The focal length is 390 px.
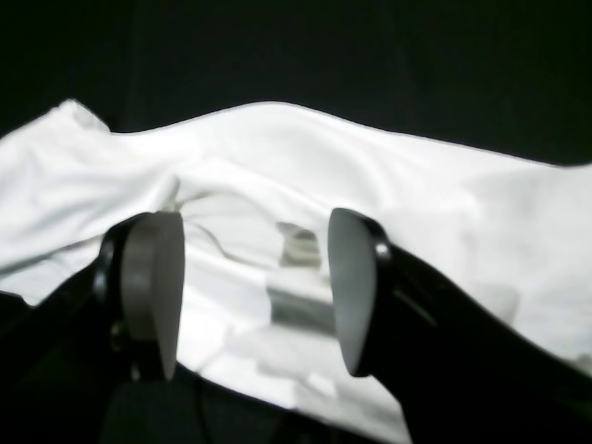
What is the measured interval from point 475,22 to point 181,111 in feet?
0.73

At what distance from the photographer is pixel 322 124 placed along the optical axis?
234 millimetres

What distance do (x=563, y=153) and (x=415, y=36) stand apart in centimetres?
12.7

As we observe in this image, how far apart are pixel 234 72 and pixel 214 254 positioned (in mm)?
147

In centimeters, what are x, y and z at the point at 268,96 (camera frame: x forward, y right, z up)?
(28.5, -2.1, 9.0)

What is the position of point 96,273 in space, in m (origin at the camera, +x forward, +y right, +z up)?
(0.073, -0.039, -0.010)

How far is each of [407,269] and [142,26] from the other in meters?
0.33

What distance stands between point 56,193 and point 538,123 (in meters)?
0.30

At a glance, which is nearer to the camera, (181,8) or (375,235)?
(375,235)

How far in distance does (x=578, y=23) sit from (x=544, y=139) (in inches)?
3.87

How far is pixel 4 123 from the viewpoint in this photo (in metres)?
0.30

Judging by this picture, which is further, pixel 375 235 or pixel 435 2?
pixel 435 2

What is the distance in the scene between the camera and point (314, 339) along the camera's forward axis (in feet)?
0.74

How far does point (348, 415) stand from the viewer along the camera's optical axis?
213 mm

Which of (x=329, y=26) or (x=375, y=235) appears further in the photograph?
(x=329, y=26)

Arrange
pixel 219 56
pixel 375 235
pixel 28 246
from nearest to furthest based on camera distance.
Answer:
1. pixel 375 235
2. pixel 28 246
3. pixel 219 56

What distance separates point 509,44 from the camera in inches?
11.56

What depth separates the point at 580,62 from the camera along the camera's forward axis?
28.6 centimetres

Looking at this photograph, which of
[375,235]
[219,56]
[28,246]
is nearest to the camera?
[375,235]

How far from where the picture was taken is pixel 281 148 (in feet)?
0.77

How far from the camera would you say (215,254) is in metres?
0.23

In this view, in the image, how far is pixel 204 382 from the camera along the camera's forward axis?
0.22 meters

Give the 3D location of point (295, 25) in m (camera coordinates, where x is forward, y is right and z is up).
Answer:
(0.306, -0.001, 0.150)
